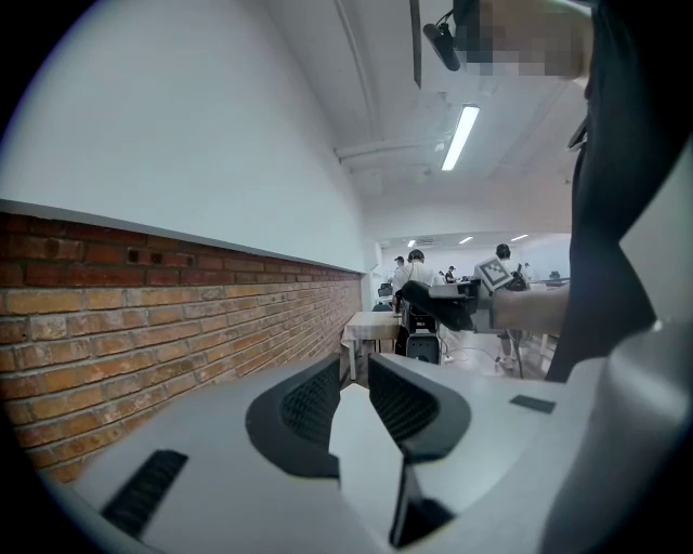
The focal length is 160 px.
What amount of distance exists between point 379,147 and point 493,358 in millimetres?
3548

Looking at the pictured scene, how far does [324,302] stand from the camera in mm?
1533

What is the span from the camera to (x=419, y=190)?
3.001 meters

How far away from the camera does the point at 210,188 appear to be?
0.382 metres

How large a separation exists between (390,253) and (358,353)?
354.7 cm

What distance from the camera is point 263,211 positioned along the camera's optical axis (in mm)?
627

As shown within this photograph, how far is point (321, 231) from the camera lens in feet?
4.003

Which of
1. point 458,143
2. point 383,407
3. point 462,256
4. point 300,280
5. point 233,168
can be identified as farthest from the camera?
point 462,256

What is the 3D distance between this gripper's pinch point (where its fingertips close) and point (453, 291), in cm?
28.1

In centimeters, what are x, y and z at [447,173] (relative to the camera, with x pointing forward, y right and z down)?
(267.0, 198.6, -206.7)

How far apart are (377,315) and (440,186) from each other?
2.900 m

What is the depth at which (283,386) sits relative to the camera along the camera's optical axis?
0.223 ft

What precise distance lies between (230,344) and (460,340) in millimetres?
3762

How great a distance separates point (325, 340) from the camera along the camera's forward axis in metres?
1.468

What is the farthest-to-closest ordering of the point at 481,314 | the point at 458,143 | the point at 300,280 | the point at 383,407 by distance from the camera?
the point at 458,143 → the point at 300,280 → the point at 481,314 → the point at 383,407

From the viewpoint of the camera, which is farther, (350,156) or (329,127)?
(350,156)

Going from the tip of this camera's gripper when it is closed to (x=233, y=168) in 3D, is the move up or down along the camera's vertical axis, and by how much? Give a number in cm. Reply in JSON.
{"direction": "up", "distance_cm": 44.4}

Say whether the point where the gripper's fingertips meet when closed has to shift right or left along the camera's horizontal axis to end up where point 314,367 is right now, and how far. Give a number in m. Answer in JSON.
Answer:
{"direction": "left", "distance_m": 0.028}

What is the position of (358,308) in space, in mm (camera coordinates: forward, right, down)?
(2976, 197, 592)

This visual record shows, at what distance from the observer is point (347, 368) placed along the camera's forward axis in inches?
77.49

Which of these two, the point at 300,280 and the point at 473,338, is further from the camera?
the point at 473,338

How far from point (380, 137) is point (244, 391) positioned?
8.545ft

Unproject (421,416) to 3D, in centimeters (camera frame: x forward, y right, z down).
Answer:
(6.0, 3.5, 6.6)

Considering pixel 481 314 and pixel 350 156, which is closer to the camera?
pixel 481 314

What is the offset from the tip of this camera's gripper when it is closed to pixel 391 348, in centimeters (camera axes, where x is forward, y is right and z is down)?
(272.3, 78.8, 128.0)

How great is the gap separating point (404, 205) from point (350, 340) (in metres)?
2.784

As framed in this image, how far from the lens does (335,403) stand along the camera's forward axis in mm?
98
